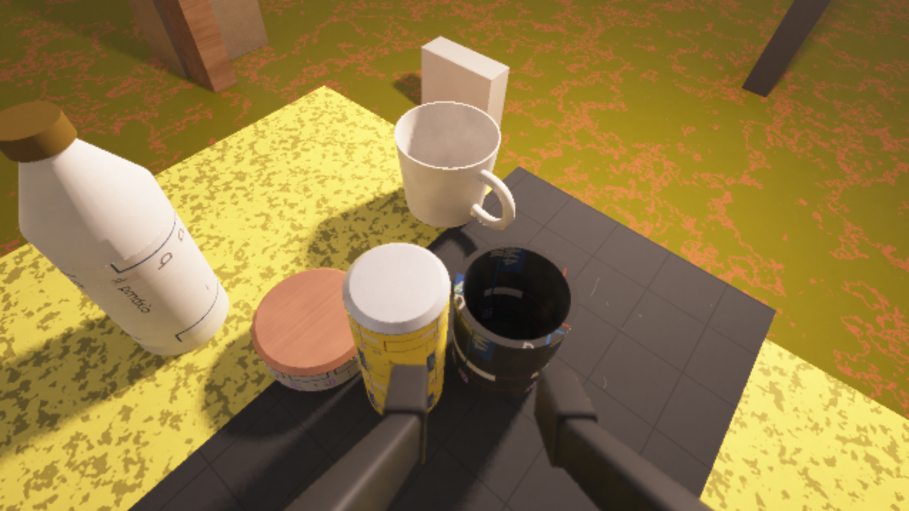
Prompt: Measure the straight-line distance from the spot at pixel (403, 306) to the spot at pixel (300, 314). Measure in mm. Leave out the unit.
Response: 135

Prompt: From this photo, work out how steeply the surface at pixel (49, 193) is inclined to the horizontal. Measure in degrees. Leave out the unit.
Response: 61

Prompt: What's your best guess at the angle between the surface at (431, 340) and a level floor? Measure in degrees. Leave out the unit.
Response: 90

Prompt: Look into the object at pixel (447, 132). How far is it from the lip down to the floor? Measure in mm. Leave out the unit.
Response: 77

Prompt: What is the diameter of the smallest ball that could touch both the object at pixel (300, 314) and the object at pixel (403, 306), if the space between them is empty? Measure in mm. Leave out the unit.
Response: 5

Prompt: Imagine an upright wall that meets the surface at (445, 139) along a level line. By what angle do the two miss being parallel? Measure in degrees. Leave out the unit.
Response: 6

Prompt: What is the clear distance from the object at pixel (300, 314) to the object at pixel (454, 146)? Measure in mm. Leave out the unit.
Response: 91

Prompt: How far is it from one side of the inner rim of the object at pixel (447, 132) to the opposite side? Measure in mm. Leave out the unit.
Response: 87

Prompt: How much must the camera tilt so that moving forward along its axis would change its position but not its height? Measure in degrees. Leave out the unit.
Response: 53

